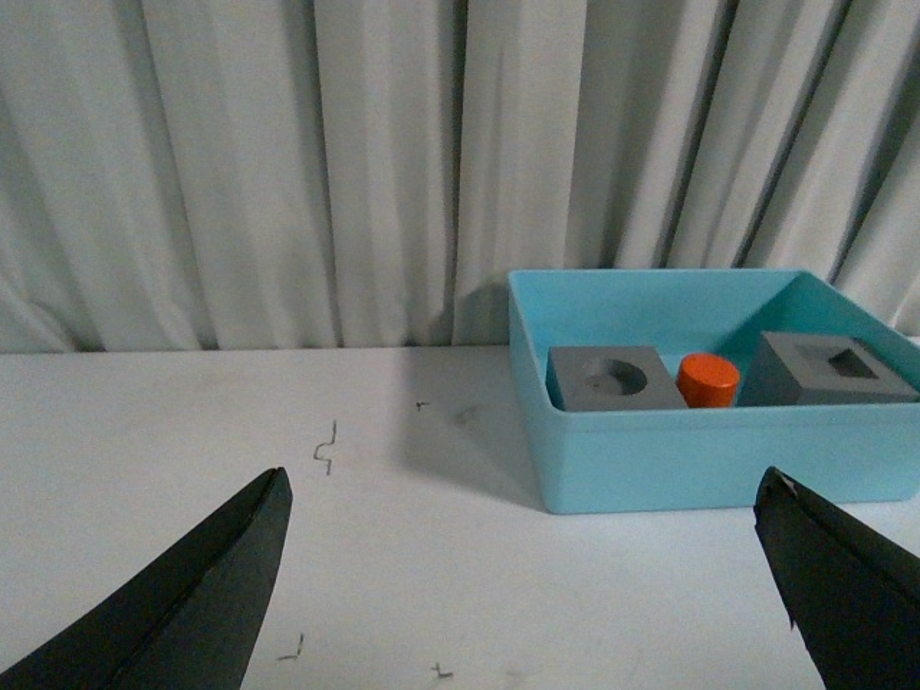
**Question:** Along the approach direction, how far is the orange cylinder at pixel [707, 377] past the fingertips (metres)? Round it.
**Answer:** Around 0.31 m

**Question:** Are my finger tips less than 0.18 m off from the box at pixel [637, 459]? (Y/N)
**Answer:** N

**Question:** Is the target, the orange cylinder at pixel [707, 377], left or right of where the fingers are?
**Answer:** Right

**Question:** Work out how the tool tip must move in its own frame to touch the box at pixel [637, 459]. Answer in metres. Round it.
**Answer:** 0.11 m to the right / 0.19 m down / 0.23 m forward

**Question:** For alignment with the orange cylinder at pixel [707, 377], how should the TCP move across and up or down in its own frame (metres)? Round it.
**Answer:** 0.19 m to the right / 0.18 m down

